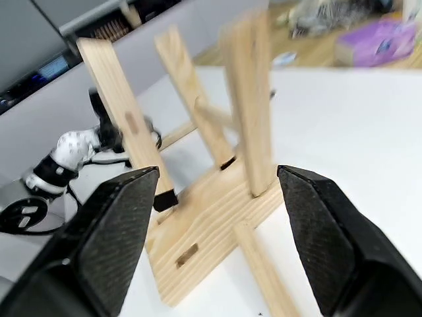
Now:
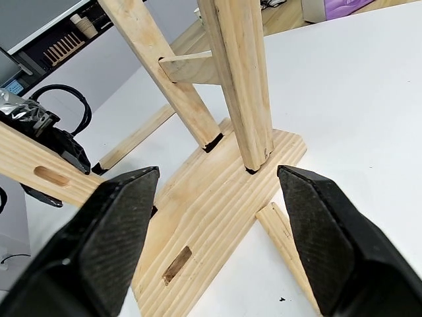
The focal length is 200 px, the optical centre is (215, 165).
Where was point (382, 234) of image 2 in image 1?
on the gripper
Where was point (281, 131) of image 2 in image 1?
hidden
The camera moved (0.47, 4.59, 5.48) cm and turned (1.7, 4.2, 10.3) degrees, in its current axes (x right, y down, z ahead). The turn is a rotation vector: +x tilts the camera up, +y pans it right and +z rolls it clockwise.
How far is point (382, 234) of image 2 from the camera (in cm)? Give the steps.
Same point in image 1: it moves with the camera, so can't triangulate
Estimated depth ≈ 5.5 cm
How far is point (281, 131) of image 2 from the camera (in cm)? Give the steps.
Same point in image 1: hidden, so can't triangulate
Estimated depth ≈ 24.6 cm
